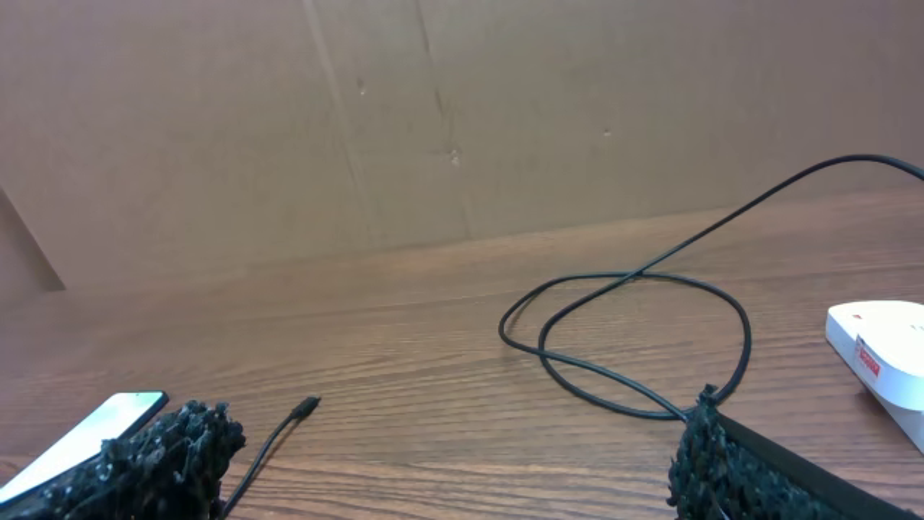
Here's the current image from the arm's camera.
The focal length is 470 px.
Is the white plug at column 874, row 330 located on the left relative to the gripper in this image?
Answer: No
how far ahead along the gripper direction is the white plug at column 874, row 330
Answer: 16.6cm in the pointing direction.
